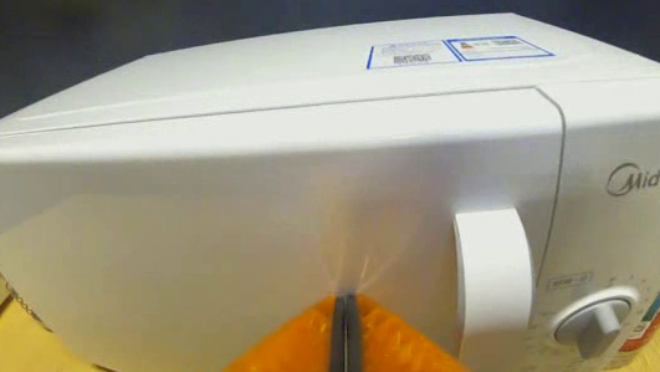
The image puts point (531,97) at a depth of 106 millimeters.
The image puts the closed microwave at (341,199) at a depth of 119 millimeters.
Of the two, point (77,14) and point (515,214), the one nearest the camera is point (515,214).
